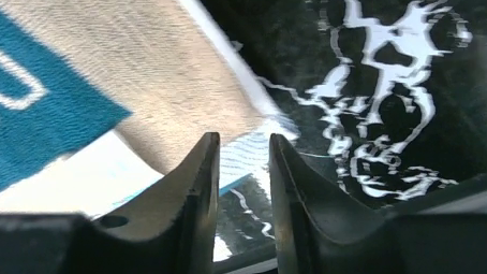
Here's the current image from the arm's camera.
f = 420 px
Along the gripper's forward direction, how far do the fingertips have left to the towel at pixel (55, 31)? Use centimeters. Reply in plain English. The along-axis distance from the fingertips to the towel at pixel (55, 31) works out to 3.7 cm.
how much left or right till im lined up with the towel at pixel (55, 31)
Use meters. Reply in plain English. The left-right offset of the towel at pixel (55, 31) with respect to the end effector is 0.071 m to the left.
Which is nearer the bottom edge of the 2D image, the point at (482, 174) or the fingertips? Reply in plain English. The point at (482, 174) is closer to the bottom edge than the fingertips.
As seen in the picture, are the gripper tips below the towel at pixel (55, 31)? Yes.
